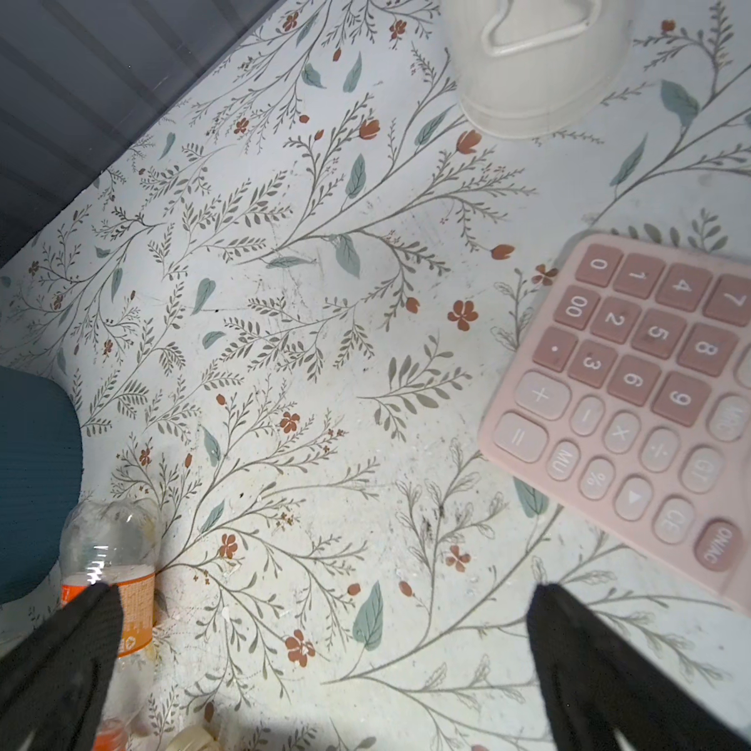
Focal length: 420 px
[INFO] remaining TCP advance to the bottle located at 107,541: 14.6cm
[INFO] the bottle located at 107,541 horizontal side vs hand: Left
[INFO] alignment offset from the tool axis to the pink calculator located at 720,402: Right by 15.7cm and up by 0.2cm
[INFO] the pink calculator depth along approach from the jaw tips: 7.9cm
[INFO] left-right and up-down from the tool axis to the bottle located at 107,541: Left by 14.6cm and down by 13.9cm
